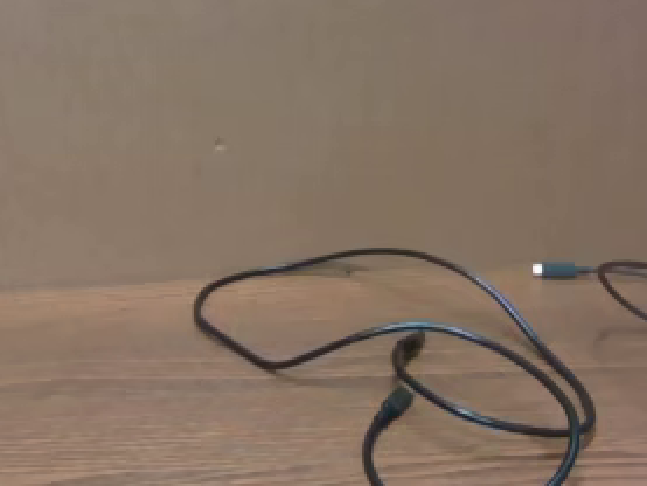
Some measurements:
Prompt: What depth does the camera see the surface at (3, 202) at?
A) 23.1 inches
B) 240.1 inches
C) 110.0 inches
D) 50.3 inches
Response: A) 23.1 inches

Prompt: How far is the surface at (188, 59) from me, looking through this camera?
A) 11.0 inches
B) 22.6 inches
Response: B) 22.6 inches

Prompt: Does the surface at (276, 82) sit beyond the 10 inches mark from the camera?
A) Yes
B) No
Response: A) Yes

